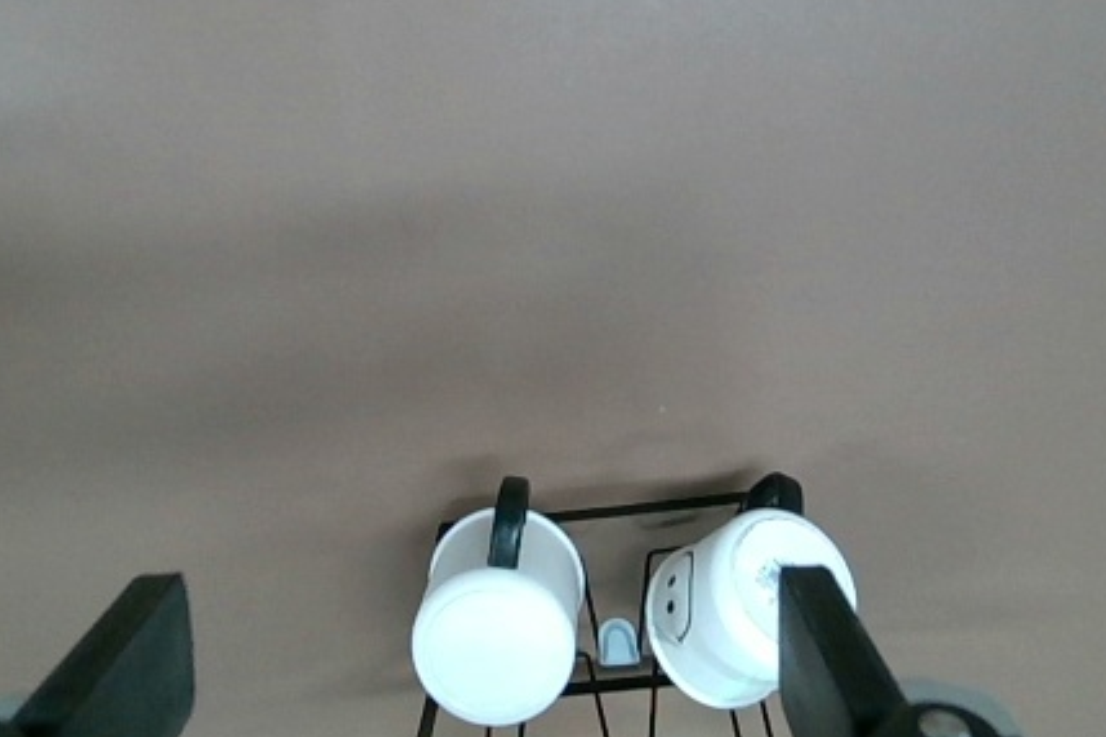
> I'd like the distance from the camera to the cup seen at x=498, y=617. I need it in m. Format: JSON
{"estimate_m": 0.533}
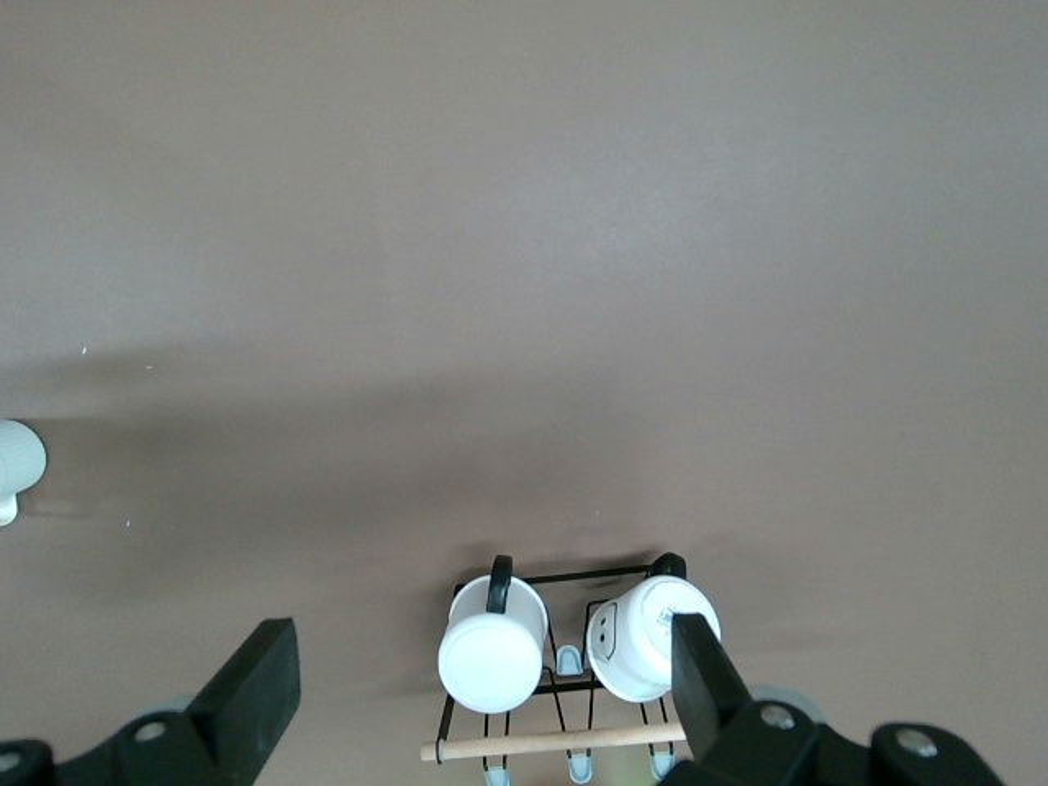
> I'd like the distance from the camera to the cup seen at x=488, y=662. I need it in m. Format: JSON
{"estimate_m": 0.535}
